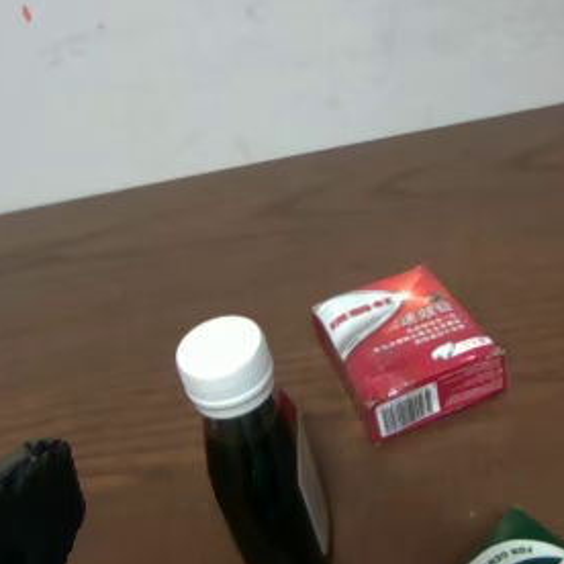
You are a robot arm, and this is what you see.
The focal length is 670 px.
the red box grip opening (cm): 6.8
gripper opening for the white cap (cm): 2.9
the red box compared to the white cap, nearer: white cap
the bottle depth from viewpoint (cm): 23.1
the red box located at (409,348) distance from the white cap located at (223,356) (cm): 12.0
